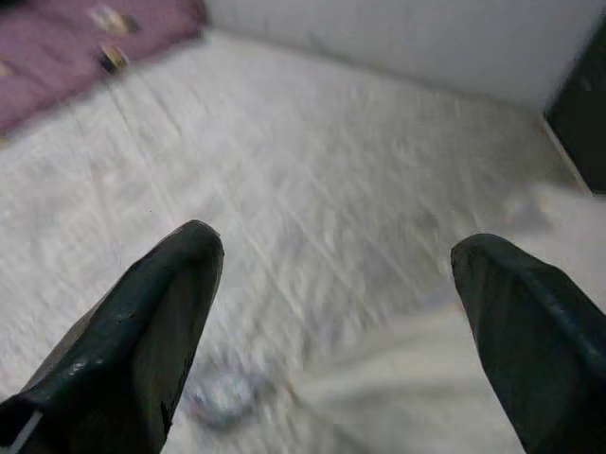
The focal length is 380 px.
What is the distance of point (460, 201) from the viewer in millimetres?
800

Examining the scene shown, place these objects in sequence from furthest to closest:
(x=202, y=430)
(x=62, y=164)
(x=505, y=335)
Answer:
(x=62, y=164)
(x=202, y=430)
(x=505, y=335)

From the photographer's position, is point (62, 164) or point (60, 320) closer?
point (60, 320)

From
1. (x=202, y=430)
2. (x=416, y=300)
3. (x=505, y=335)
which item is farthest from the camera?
(x=416, y=300)

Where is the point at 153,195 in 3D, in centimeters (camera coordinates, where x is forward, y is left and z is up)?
(66.3, 25.5, 5.1)

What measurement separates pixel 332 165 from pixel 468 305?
742mm

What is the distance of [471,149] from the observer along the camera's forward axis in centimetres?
98.6

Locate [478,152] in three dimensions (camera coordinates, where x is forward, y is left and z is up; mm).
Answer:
(979, -450, 185)

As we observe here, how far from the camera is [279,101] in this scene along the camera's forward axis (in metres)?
1.023

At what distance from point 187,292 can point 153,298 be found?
0.014 m

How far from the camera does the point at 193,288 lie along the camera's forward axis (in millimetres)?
83

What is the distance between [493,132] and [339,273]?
77.2cm

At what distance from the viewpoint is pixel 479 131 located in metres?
1.081

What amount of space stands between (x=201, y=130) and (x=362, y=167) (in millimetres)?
362

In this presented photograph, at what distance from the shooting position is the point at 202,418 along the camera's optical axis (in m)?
0.403

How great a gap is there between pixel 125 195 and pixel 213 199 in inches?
5.74

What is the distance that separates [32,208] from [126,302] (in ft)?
2.177

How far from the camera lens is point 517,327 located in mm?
75

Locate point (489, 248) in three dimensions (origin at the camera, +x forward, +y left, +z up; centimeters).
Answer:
(9.0, -4.4, -0.5)

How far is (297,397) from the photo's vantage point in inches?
17.00

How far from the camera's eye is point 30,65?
3.007ft

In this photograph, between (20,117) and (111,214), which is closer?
(111,214)
